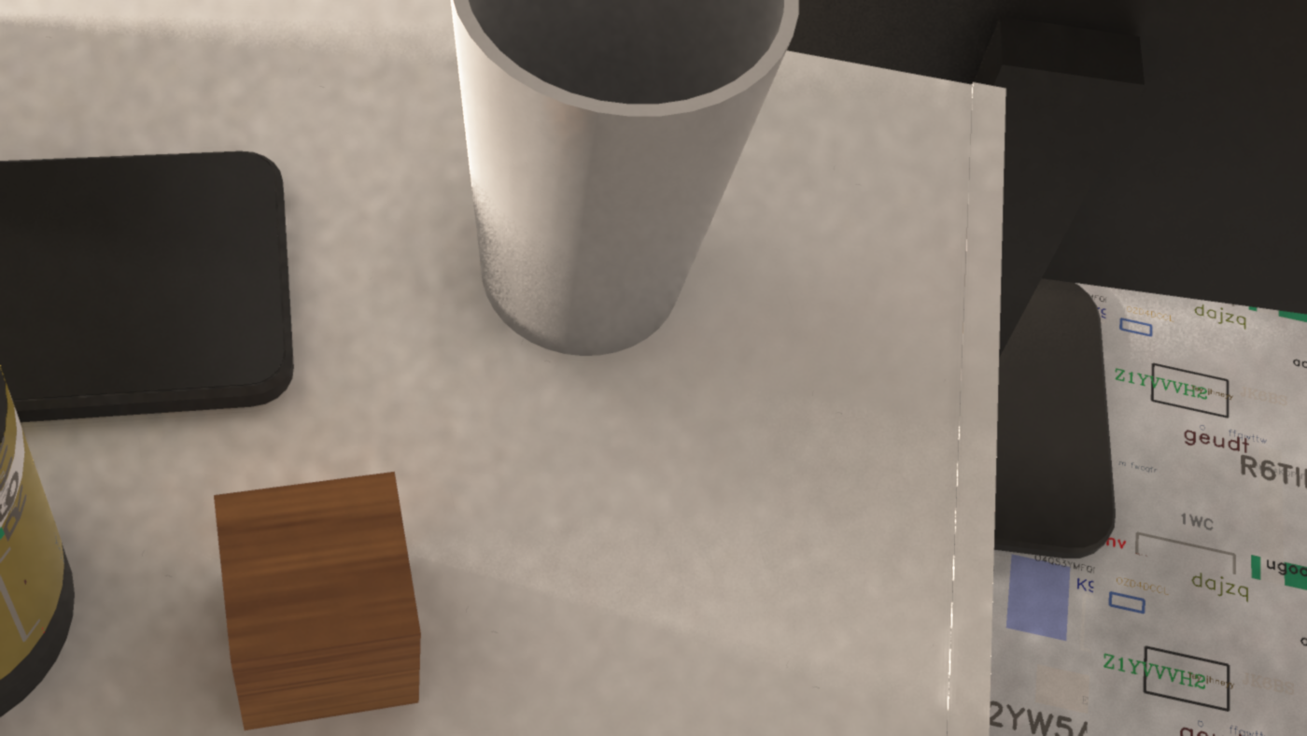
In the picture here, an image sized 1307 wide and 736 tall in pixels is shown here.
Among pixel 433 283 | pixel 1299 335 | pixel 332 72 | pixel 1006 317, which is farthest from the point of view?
pixel 1299 335

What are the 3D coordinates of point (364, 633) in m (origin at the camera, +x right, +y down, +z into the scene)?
(-0.056, 0.051, 0.340)

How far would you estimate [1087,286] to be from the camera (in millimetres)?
968

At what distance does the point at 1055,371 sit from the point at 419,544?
0.59 metres

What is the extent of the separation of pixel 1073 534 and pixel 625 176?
572 mm

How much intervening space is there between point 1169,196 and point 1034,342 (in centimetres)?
18.3

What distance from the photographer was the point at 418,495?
1.308 feet

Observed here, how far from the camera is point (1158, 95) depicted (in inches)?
27.85

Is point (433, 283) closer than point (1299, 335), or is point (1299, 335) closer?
point (433, 283)

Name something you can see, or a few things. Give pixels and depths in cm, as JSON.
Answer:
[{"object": "cup", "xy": [603, 172], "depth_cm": 35.2}]

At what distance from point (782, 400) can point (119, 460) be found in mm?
154

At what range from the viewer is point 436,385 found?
0.41 meters

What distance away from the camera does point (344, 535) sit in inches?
13.82

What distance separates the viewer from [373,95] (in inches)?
18.08

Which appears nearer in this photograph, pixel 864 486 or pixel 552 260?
pixel 552 260

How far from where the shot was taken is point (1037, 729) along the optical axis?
32.39 inches

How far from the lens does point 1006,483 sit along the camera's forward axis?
2.892ft

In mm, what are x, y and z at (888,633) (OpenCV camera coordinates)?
(53, 60, 395)
